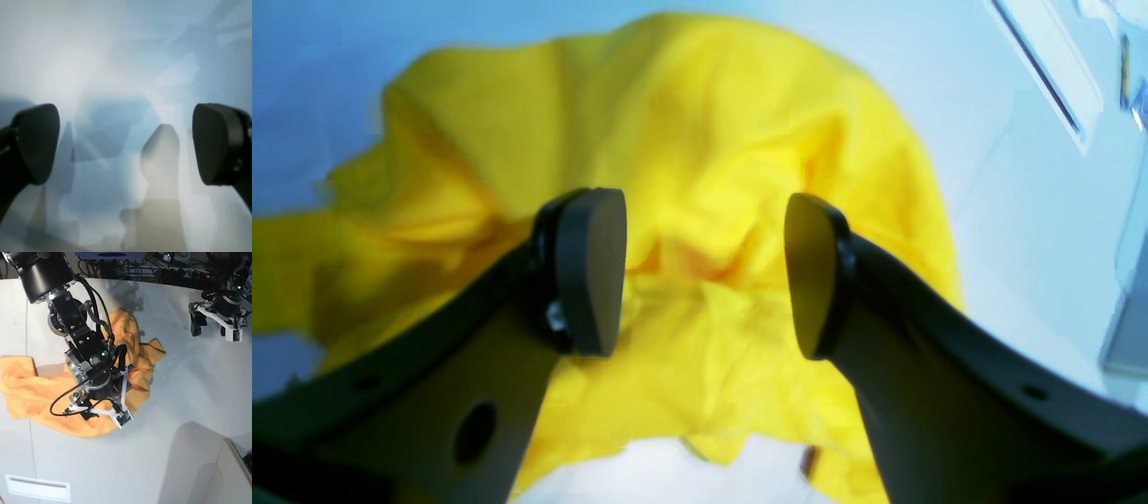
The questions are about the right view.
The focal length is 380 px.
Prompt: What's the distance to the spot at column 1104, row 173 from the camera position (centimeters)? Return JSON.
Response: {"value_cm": 44.4}

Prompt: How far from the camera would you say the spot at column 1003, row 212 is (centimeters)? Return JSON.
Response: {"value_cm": 36.9}

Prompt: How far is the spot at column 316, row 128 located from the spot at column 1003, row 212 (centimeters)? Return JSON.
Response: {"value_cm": 51.9}

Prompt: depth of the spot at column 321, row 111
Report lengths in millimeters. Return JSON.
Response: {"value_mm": 191}

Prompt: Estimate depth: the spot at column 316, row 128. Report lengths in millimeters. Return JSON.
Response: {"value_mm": 190}

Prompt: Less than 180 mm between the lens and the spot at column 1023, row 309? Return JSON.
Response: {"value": false}

